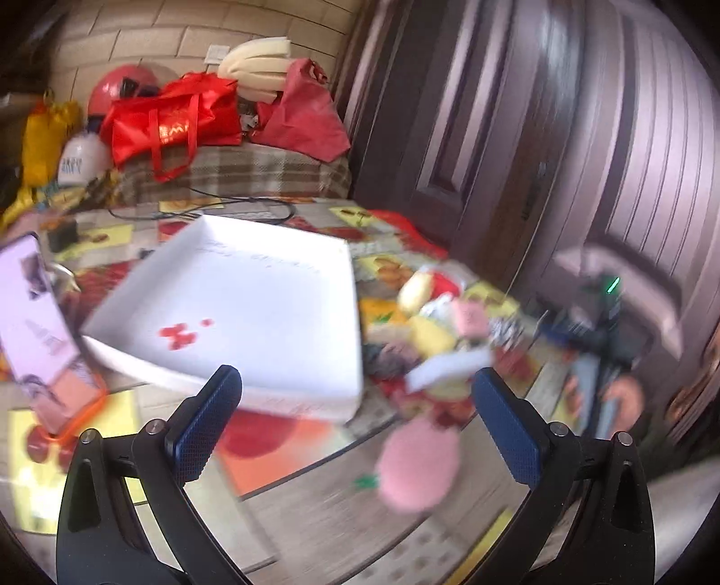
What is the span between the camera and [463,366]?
245 mm

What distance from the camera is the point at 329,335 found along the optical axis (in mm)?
313

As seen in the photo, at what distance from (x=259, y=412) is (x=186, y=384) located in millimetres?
64

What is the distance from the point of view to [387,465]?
0.16m

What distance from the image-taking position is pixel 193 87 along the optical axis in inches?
19.77

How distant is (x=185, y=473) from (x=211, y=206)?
2.084 ft

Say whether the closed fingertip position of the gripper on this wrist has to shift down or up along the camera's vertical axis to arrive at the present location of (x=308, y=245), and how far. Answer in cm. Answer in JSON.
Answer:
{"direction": "up", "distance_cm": 11.5}

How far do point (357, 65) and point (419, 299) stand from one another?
0.97 m

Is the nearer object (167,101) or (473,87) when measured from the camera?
(167,101)

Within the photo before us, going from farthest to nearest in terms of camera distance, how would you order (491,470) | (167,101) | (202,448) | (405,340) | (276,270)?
(167,101) → (276,270) → (405,340) → (491,470) → (202,448)

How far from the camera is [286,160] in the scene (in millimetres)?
745

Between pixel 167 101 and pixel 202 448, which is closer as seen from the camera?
pixel 202 448

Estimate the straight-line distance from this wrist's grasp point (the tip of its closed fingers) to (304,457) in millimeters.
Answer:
108

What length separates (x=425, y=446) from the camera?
6.82 inches

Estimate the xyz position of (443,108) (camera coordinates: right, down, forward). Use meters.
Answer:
(0.307, -0.652, 0.779)

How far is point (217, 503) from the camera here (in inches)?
5.01

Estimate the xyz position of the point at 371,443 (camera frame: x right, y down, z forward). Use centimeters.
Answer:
(1.3, 12.3, 20.6)

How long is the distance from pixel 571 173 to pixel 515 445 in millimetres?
761

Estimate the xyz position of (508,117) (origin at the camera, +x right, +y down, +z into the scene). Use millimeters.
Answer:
(444, -517, 595)

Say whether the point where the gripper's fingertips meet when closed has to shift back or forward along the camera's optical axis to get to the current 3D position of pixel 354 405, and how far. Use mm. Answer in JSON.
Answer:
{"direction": "forward", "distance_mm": 72}

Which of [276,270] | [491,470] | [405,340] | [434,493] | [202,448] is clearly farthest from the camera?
[276,270]

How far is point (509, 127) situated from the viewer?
1.978 ft

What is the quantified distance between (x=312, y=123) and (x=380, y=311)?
0.67 m

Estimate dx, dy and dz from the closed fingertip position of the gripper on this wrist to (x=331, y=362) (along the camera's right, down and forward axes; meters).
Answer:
(-0.024, 0.034, 0.146)

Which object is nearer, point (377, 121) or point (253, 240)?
point (253, 240)

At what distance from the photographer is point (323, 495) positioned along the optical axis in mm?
157

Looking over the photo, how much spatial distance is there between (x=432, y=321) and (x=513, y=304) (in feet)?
1.07
